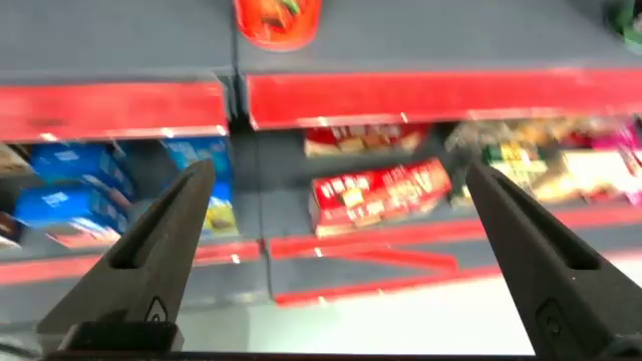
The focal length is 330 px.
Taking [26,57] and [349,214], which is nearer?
[26,57]

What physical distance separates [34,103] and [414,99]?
11.34 inches

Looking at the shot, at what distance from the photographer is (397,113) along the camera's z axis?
286mm

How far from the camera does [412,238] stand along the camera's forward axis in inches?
26.67

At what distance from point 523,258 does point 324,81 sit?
0.20 meters

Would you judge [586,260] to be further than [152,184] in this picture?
No

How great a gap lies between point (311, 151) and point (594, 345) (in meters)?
0.65

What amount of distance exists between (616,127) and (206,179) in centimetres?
88.9

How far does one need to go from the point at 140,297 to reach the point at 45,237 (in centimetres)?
66.9

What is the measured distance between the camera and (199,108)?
9.82 inches

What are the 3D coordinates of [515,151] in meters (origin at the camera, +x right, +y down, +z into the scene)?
(0.349, -0.051, 0.584)

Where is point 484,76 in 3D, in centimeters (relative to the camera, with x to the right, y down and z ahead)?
(14.2, -9.0, 28.3)

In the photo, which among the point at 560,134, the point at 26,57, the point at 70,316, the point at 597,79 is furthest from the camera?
the point at 560,134

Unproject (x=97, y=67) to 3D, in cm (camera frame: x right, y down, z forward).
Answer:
(-16.0, -8.1, 23.4)

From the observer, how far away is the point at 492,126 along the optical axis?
0.65 meters

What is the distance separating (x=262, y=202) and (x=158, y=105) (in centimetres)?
43.1

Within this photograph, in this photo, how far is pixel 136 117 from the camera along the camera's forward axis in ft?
0.80

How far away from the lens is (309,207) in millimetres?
633

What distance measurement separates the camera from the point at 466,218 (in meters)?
0.68

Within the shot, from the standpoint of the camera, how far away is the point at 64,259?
57.0 centimetres

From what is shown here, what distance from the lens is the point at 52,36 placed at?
0.799ft

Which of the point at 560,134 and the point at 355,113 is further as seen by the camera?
the point at 560,134

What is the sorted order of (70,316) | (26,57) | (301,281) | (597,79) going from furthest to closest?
1. (301,281)
2. (597,79)
3. (26,57)
4. (70,316)
